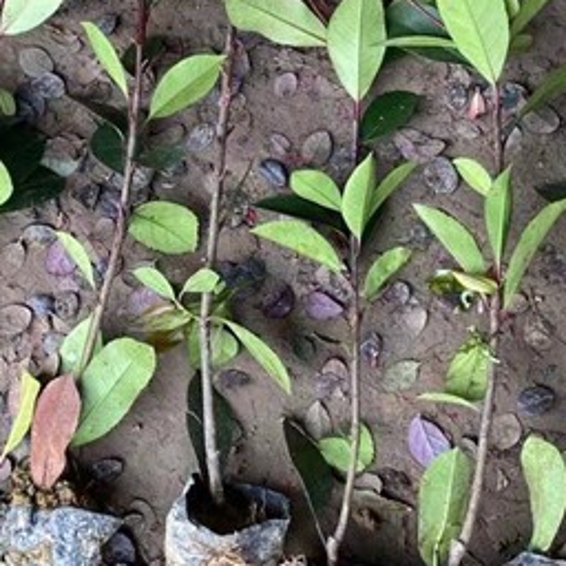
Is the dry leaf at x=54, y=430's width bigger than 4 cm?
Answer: No.
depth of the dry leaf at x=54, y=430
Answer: Approximately 110.7 cm.
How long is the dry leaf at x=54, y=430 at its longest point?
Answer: Approximately 6.5 cm.
